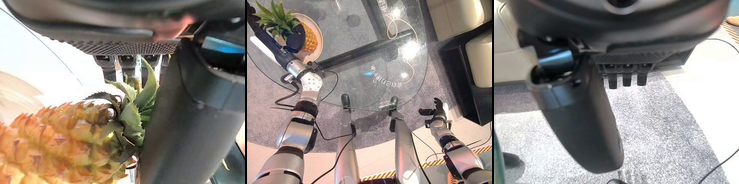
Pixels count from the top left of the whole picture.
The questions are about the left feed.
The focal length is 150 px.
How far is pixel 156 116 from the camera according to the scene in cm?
6.7

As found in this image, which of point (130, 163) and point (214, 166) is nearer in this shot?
point (214, 166)

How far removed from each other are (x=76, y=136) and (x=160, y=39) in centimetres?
6.9

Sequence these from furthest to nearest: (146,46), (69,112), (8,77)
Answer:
(8,77)
(69,112)
(146,46)

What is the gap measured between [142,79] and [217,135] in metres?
0.08

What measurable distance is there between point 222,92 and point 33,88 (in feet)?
0.74

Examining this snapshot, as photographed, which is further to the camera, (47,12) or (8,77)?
(8,77)

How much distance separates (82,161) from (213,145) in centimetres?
6.7

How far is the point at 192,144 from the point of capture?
0.06 m

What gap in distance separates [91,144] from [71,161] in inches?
0.52

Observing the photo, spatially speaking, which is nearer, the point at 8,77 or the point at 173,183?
the point at 173,183

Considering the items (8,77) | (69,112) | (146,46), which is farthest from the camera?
(8,77)

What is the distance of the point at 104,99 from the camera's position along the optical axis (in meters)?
0.11

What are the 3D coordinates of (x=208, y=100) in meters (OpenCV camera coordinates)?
(0.028, 0.003, 0.047)

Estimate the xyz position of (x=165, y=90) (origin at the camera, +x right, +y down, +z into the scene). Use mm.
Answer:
(18, -1, 61)

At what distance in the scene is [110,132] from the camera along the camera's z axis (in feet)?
0.30

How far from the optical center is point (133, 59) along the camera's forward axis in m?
0.12

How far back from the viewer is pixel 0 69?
0.18 metres

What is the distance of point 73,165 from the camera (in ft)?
0.28

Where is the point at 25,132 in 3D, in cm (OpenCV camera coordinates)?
(-5.5, 2.3, 9.1)

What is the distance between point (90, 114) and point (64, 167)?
31 millimetres

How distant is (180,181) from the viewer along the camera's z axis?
7.0cm

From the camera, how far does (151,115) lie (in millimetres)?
73
